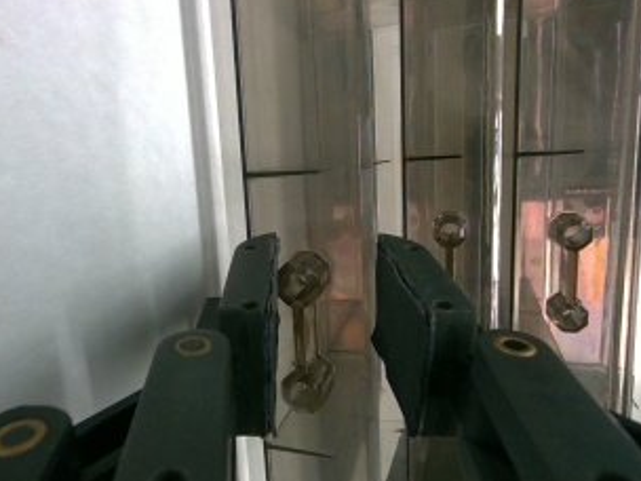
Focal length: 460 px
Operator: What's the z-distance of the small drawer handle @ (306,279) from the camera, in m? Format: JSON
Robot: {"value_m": 0.093}
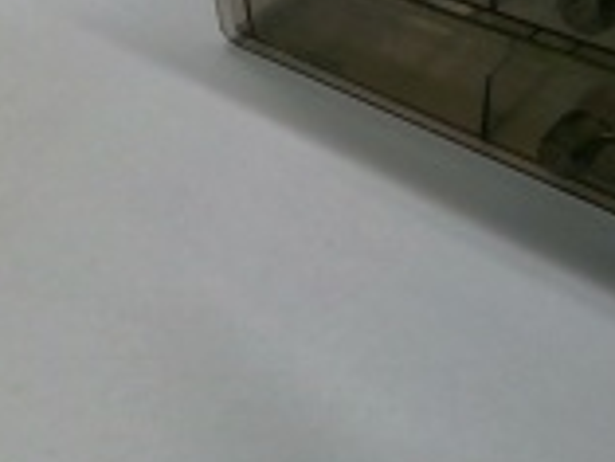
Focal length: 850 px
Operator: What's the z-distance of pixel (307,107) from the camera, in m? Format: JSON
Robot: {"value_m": 0.217}
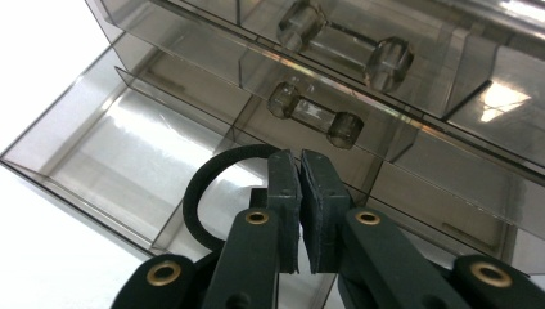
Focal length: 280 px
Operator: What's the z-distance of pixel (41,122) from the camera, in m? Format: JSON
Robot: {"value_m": 0.153}
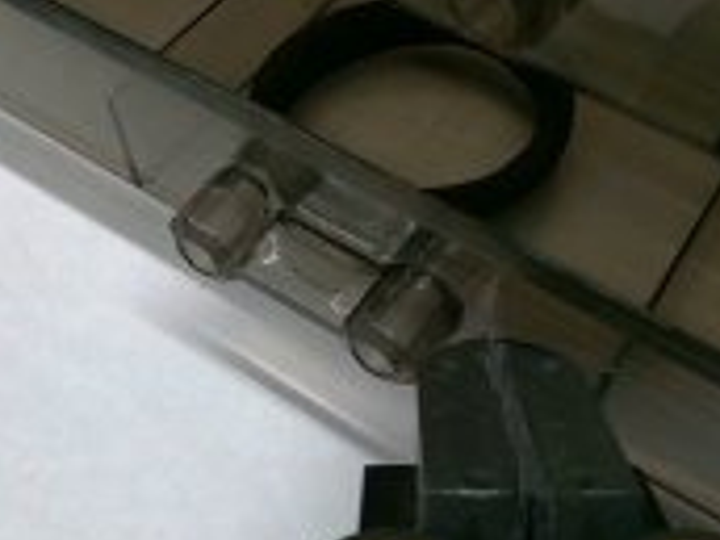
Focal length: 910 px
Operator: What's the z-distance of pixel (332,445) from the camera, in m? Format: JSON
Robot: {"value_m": 0.116}
